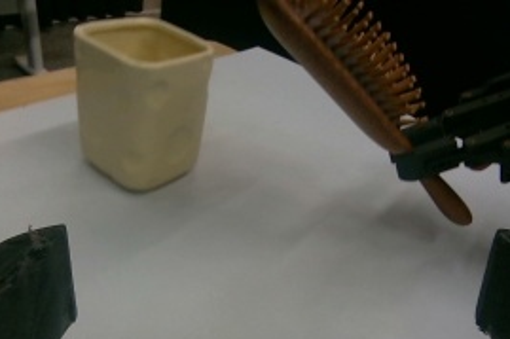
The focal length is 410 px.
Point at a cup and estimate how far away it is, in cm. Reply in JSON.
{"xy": [141, 99], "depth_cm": 27.8}
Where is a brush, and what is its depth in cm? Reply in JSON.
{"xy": [351, 65], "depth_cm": 25.4}
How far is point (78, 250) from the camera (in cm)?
28.3
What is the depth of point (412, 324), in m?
0.291
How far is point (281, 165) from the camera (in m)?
0.415
